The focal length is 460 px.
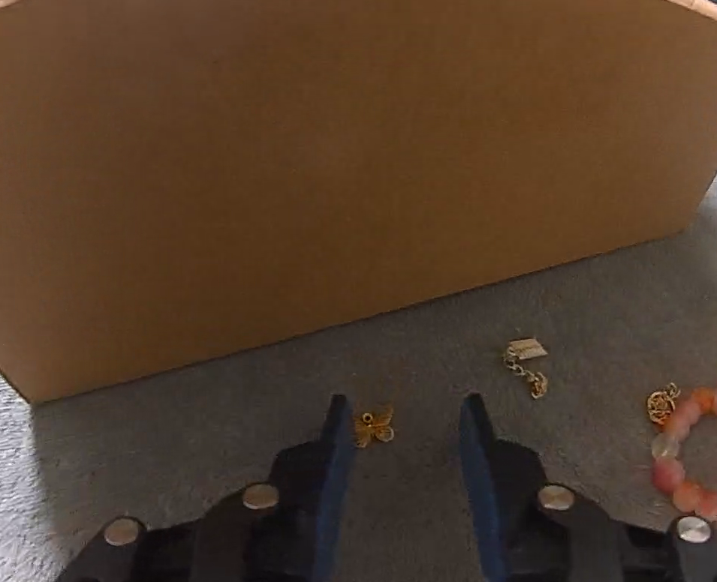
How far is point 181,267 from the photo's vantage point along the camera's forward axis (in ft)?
0.34

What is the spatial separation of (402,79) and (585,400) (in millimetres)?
110

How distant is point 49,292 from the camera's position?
9.2cm

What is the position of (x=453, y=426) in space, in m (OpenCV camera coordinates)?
(0.026, 0.039, 0.125)

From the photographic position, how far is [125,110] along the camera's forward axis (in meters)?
0.07

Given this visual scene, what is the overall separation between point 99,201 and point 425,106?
7.0 cm

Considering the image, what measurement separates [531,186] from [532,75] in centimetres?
3.8

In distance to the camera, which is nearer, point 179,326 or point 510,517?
point 510,517

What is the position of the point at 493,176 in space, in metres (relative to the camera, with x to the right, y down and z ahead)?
(0.035, -0.030, 0.116)

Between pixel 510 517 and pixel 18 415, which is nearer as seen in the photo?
pixel 510 517

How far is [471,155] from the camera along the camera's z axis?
10.7cm

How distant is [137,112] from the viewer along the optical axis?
0.233ft

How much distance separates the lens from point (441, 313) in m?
0.15

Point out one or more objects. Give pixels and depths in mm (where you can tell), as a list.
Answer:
- small gold filigree butterfly (375,427): 124 mm
- tall open cardboard box (287,157): 90 mm
- bracelet (712,457)

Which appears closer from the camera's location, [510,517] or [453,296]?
[510,517]

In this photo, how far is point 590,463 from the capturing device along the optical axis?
0.12m

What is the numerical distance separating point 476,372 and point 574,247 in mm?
66

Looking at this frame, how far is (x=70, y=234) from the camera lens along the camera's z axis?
84 mm
